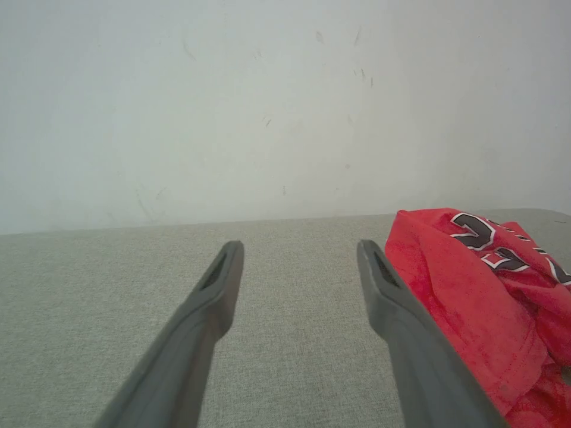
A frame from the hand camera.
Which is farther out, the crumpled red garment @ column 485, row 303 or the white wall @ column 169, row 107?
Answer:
The white wall
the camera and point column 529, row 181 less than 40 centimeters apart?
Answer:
No
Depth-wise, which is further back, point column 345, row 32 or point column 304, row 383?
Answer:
Point column 345, row 32
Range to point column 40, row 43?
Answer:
42.0 centimeters
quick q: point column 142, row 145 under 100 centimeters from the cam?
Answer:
Yes
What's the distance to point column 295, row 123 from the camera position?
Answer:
51.7 centimeters
